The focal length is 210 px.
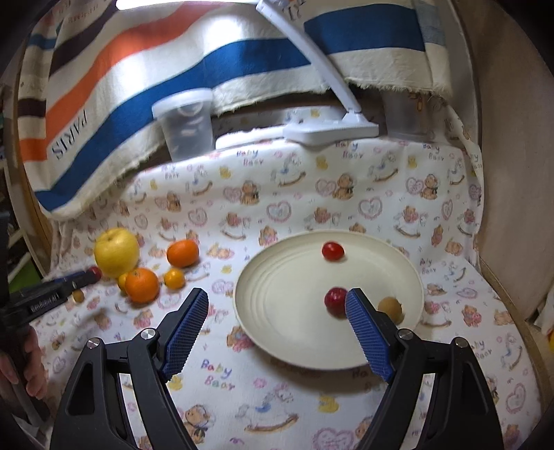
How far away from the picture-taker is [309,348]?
0.537ft

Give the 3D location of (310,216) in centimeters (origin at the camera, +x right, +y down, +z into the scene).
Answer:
(4.8, -2.4, 30.2)

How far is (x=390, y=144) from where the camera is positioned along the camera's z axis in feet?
0.784

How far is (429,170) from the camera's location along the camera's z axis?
0.235 m

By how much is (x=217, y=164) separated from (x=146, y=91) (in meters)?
0.203

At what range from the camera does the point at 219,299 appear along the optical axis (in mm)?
237

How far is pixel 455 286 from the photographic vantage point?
21.0 centimetres

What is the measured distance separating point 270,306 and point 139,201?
0.298 m

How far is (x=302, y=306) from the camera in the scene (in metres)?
0.208

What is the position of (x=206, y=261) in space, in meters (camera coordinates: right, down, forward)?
(-0.107, 0.043, 0.308)

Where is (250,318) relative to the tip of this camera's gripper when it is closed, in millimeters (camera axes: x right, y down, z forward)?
(-26, 45, 62)

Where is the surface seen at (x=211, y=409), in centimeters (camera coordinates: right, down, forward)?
(-5.3, 14.2, 12.1)

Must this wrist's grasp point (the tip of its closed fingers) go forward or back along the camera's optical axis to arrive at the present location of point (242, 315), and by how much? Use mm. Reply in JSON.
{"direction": "forward", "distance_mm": 56}

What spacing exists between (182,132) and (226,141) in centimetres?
7.4

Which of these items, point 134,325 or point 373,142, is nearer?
point 134,325

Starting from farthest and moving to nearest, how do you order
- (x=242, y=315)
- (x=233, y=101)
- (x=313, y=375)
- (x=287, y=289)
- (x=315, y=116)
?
(x=315, y=116) → (x=233, y=101) → (x=287, y=289) → (x=242, y=315) → (x=313, y=375)

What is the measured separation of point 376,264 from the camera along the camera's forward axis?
9.43 inches

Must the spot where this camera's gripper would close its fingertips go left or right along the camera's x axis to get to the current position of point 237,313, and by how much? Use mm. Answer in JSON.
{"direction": "left", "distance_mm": 37}

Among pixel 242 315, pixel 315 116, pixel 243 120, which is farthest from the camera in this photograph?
pixel 243 120

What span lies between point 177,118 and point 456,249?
1.607 feet

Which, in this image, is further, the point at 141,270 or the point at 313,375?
the point at 141,270

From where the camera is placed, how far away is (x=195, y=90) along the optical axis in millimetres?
245

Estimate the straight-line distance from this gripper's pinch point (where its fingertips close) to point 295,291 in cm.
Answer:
10.5

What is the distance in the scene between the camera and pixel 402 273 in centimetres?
20.6

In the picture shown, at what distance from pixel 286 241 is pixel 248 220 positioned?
0.239 feet

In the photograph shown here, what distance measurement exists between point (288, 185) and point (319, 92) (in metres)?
0.176

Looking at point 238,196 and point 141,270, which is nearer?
point 141,270
